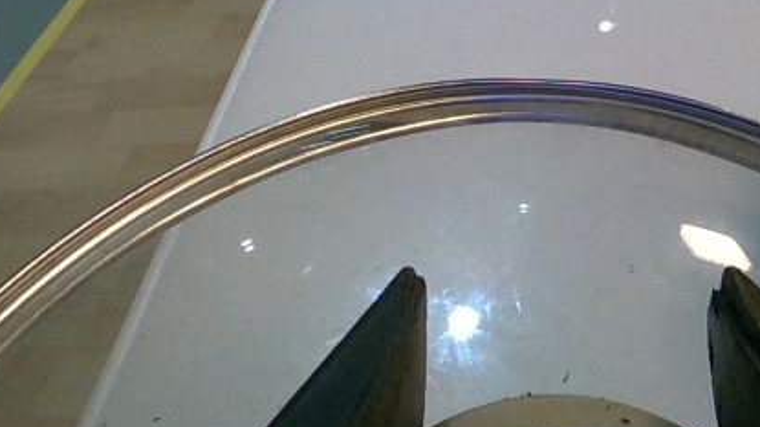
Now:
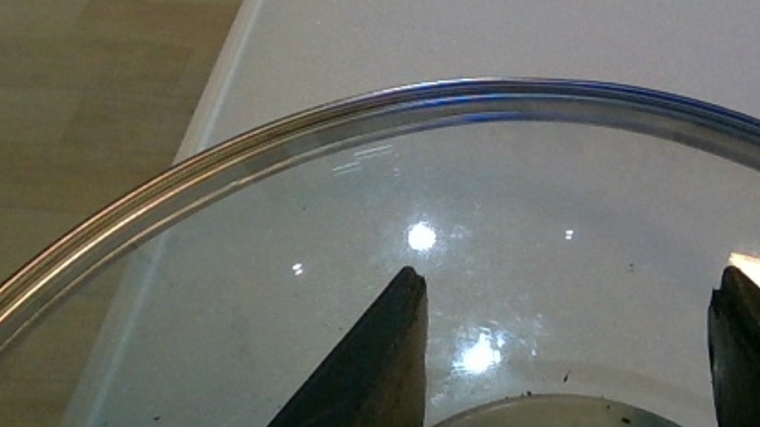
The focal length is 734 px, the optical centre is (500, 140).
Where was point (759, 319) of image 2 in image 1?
on the gripper
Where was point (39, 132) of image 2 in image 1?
hidden
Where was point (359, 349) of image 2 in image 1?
on the gripper
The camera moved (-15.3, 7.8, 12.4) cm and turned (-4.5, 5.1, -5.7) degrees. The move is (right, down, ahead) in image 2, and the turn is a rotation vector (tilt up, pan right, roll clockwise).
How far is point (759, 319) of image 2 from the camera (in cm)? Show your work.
In image 1: it moves with the camera, so can't triangulate
Depth by eye ≈ 8.6 cm
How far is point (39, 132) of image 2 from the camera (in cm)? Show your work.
In image 1: hidden, so can't triangulate
Depth by eye ≈ 122.0 cm
